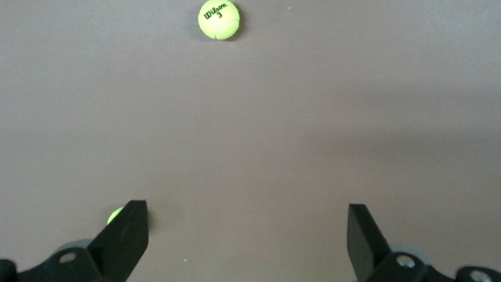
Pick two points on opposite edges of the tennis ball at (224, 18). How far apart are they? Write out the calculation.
Real size ≈ 6.6 cm
Endpoints: (198, 18), (239, 18)
Apparent size = 239 - 198 = 41 px
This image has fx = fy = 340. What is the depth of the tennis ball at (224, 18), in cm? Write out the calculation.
Distance = focal length · real size / apparent size = 340 · 6.6 / 41 = 54.7 cm
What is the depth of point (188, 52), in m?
0.619
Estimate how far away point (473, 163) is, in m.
0.636
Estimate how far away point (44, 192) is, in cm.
66.7
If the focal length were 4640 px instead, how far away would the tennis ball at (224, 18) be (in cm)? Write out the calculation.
Distance = focal length · real size / apparent size = 4640 · 6.6 / 41 = 746.9 cm
